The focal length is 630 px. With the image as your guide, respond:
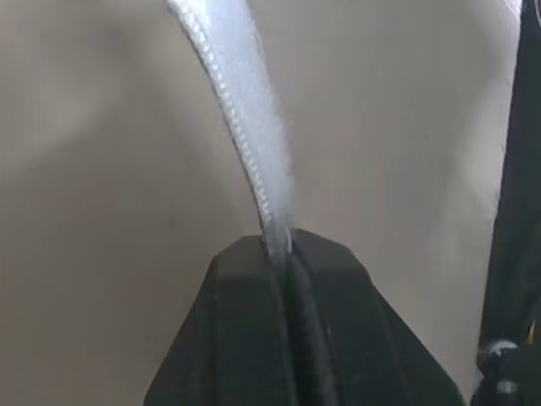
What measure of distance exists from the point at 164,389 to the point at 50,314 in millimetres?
32

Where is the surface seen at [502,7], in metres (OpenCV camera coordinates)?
(0.105, -0.089, 0.296)

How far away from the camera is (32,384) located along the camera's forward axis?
82 mm

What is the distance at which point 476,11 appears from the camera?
27.0 cm

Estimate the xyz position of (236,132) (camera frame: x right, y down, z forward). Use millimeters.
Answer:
(-5, -10, 94)

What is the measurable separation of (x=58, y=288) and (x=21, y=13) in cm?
4.9

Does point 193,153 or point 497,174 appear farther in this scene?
point 497,174

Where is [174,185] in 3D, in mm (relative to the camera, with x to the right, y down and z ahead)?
(-17, -3, 112)

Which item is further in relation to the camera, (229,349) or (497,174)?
(497,174)

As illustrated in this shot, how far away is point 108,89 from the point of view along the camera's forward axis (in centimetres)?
11.1

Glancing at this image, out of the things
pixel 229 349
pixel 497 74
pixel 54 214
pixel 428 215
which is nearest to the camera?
pixel 229 349

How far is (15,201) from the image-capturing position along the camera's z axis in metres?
0.091

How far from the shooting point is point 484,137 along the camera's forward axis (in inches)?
8.94

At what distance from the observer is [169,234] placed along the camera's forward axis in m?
0.107

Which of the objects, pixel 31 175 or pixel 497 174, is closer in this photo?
pixel 31 175

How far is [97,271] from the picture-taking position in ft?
0.311

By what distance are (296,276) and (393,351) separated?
1.7 cm

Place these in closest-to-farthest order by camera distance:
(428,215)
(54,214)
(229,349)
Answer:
(229,349), (54,214), (428,215)

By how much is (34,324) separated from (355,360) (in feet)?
0.153

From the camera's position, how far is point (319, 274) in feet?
0.251

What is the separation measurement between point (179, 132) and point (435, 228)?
8.7 cm

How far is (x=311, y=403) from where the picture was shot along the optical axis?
0.212 ft

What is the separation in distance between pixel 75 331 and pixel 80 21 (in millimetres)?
57
